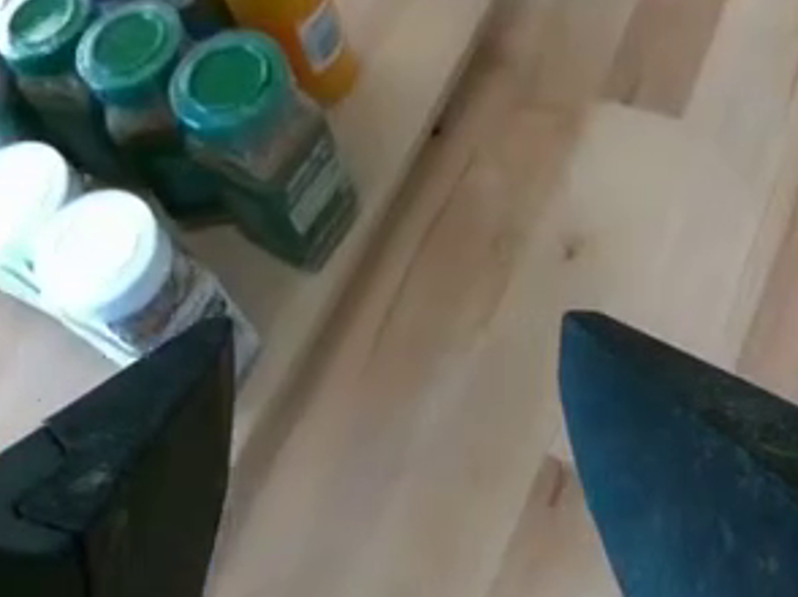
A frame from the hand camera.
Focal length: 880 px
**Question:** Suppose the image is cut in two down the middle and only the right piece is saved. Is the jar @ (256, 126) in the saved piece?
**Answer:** no

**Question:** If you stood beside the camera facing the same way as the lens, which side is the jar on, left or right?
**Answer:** left

